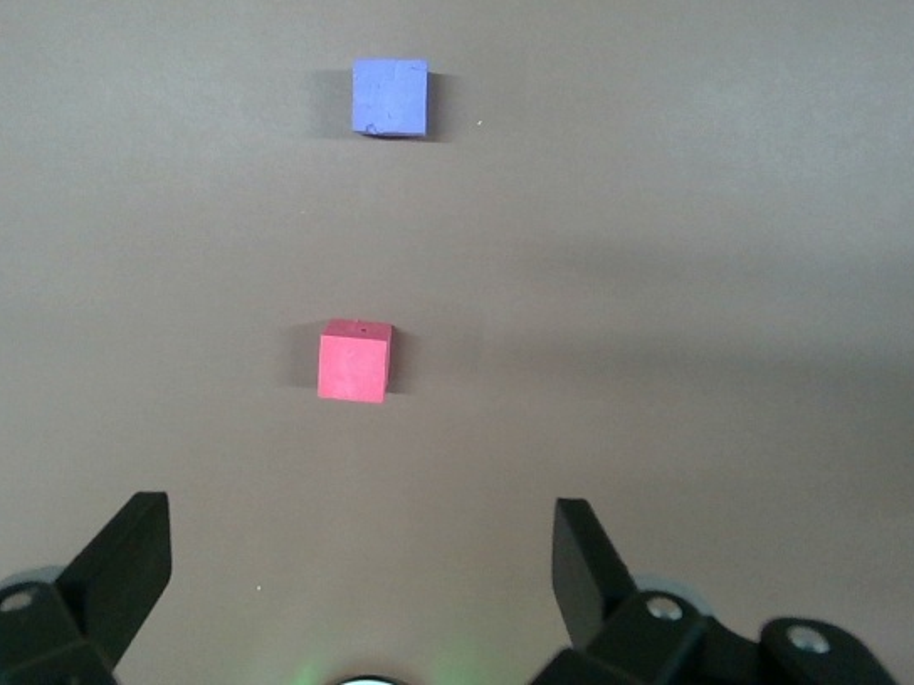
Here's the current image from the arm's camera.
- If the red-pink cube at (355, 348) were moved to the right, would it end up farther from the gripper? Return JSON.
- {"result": false}
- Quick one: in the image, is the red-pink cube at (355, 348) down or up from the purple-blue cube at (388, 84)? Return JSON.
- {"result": "down"}
